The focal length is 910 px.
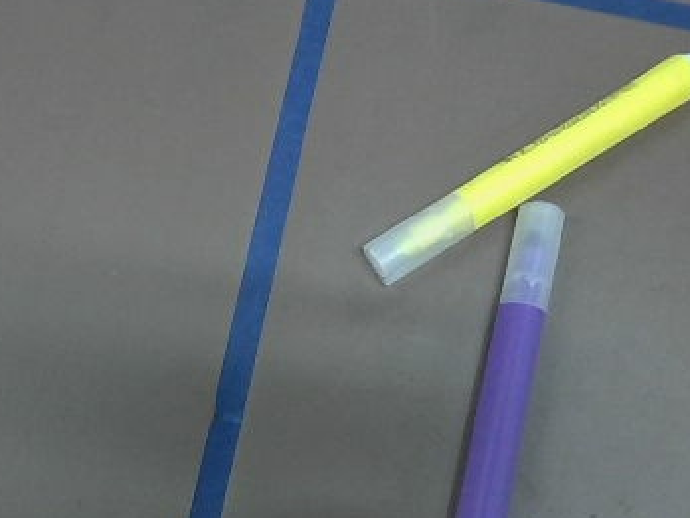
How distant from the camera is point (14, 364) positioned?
288mm

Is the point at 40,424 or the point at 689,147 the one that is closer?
the point at 40,424

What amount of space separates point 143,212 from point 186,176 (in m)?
0.02

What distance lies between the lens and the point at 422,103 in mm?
316

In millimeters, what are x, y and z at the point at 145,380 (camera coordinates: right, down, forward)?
(-63, 38, 288)

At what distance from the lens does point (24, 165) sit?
0.31 metres

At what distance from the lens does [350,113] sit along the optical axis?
31.4cm

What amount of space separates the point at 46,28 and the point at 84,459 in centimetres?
14.7

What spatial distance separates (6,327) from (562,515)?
0.18m

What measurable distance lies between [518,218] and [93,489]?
160mm

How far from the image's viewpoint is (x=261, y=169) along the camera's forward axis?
0.31 metres

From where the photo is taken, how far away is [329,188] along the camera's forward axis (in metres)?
0.31

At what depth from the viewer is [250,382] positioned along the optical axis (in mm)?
289

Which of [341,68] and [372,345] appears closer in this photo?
[372,345]

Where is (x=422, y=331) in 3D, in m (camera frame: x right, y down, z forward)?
(0.025, 0.023, 0.295)

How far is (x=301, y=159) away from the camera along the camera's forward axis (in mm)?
310

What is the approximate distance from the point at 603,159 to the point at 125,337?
170 millimetres

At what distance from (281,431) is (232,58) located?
129mm

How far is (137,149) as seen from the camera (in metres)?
0.31

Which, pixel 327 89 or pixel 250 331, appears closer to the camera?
pixel 250 331

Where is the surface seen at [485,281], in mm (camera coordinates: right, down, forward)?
(46, 8, 300)
